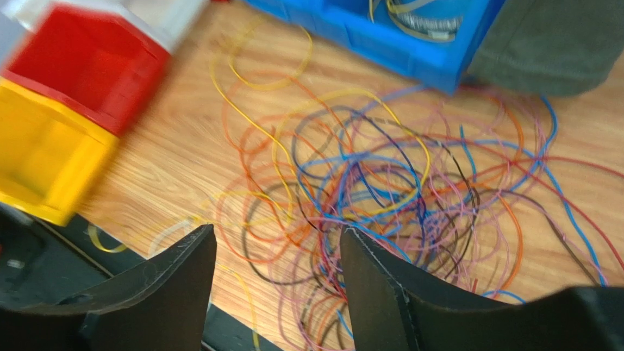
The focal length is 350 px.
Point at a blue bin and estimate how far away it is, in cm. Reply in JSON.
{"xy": [428, 61], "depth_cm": 28.3}
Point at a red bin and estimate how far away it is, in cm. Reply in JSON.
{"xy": [88, 61], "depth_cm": 51.1}
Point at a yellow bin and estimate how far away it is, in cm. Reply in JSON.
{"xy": [32, 151], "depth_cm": 48.9}
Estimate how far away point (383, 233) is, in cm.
29.9
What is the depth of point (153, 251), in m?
0.373
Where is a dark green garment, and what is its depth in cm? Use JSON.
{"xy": [554, 44], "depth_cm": 22.1}
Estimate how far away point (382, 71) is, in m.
0.355
